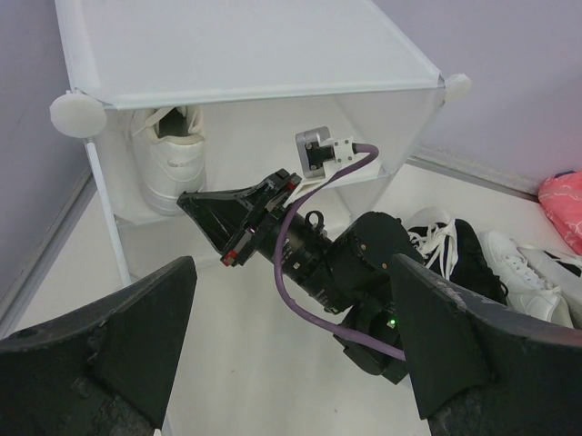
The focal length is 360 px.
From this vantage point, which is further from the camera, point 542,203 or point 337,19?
point 542,203

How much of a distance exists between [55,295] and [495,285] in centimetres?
65.8

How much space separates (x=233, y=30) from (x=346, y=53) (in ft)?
0.430

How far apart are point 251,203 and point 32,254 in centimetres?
42.7

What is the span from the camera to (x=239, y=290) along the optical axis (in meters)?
0.551

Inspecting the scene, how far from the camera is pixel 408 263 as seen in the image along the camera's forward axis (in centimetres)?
13.0

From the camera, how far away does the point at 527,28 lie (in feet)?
1.977

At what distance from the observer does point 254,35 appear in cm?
38.3

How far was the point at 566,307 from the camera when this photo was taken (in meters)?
0.556

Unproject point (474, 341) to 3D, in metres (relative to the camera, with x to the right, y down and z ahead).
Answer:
(0.040, 0.028, 0.079)

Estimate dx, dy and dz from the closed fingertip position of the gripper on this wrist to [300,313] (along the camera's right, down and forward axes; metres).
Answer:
(0.006, 0.071, 0.180)

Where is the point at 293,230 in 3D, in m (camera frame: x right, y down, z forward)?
(-0.003, 0.012, 0.339)

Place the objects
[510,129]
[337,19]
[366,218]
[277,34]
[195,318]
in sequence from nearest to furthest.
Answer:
[366,218]
[277,34]
[337,19]
[195,318]
[510,129]

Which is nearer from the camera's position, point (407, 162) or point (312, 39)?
point (312, 39)

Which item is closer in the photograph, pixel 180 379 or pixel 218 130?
pixel 180 379

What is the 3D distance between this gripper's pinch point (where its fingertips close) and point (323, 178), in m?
0.174

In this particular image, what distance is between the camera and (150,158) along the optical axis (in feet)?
1.195

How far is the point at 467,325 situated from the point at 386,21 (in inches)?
19.90

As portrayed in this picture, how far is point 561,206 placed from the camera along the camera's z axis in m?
0.810

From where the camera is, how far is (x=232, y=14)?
15.62 inches

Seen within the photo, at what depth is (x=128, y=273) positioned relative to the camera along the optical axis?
0.207 m

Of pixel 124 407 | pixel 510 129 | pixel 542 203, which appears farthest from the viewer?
pixel 542 203

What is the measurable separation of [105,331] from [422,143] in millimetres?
849

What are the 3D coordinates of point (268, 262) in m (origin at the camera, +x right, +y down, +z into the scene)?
(-0.047, 0.076, 0.589)

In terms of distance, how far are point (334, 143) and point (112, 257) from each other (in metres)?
0.406

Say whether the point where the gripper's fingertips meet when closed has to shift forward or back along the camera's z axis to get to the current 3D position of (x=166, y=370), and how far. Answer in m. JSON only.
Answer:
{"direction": "back", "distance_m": 0.034}

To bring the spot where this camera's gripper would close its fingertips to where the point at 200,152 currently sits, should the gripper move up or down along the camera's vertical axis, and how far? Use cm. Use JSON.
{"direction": "up", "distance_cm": 8.6}
